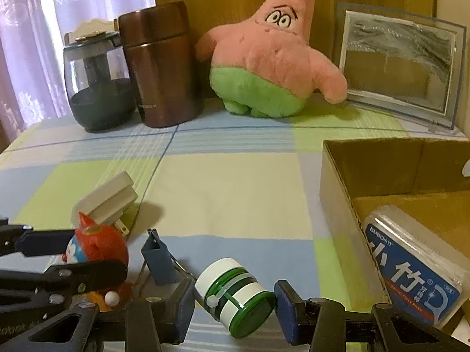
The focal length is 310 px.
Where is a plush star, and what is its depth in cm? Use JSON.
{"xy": [268, 55], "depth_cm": 35.8}
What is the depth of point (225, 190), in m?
0.316
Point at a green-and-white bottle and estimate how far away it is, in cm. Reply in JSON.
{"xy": [236, 299], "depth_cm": 12.5}
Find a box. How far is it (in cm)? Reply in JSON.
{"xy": [337, 193], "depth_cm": 20.6}
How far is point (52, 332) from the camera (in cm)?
7.1
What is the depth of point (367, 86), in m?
0.426
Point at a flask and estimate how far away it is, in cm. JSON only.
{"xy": [162, 63], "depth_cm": 39.9}
